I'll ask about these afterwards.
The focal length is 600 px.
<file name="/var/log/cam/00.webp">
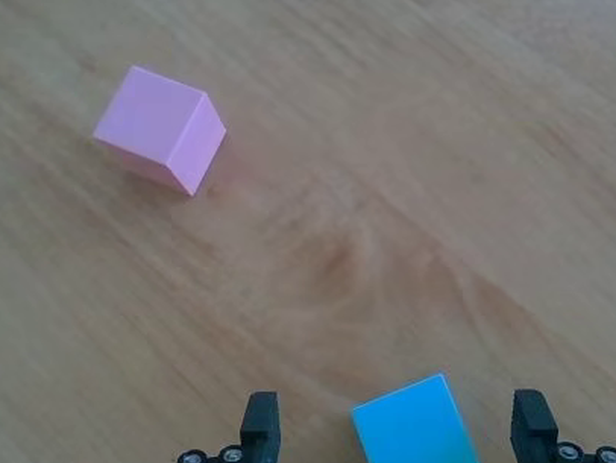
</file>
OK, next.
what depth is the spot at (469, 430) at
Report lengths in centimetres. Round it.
20 cm
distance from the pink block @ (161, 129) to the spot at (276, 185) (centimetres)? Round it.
5 cm
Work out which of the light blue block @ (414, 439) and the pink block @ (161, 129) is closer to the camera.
The light blue block
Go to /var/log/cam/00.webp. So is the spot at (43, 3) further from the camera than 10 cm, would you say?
Yep
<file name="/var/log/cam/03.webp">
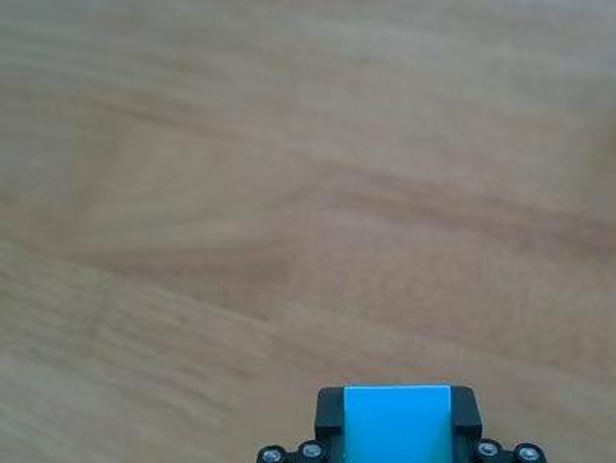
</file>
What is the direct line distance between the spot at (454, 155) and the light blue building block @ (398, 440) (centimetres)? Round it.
14 cm
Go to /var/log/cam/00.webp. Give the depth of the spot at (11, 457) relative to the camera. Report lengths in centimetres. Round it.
21 cm
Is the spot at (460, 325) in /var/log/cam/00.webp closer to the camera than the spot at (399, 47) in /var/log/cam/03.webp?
Yep
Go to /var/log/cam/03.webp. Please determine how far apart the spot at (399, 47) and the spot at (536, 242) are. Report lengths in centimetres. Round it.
11 cm
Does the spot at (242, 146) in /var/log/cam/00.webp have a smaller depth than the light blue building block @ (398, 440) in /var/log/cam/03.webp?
Nope
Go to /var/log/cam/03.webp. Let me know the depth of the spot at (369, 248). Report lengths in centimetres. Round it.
25 cm
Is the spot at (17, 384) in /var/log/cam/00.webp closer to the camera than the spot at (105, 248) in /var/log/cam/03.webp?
Yep
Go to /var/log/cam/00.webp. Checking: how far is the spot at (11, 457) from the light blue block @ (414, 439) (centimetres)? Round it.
14 cm
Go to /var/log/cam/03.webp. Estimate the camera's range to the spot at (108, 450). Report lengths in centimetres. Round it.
24 cm
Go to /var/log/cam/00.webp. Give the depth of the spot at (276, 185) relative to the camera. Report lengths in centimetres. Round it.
23 cm
